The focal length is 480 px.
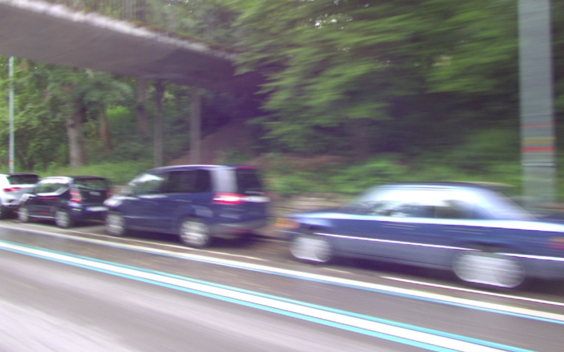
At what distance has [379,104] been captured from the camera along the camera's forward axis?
459 inches

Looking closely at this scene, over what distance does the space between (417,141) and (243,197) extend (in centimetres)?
693

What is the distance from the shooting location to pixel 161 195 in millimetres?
10675

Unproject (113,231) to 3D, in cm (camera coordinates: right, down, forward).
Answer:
(-414, 133, 1163)

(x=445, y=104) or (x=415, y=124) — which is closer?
(x=415, y=124)

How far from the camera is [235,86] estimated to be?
19.4 metres

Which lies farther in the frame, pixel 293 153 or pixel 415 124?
pixel 293 153

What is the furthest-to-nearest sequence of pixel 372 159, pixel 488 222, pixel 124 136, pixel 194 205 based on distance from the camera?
pixel 124 136, pixel 372 159, pixel 194 205, pixel 488 222

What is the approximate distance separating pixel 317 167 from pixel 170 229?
624 centimetres

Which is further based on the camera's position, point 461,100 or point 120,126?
point 120,126

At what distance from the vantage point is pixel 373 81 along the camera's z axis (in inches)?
460

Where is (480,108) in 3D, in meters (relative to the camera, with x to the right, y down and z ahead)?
(6.16, -2.05, 15.27)

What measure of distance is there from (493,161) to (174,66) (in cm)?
988

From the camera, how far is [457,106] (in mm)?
16054

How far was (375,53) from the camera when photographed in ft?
36.1

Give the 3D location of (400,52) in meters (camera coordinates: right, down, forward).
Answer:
(2.95, -3.01, 12.03)

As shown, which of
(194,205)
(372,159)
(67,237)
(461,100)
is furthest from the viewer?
(461,100)

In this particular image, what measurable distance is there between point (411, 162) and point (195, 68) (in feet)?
25.1

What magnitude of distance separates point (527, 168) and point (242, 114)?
1586 centimetres

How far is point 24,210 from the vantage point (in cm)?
1456

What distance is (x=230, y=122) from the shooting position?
23.3m

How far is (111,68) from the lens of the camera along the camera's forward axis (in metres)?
15.5

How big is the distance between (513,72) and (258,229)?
9696mm
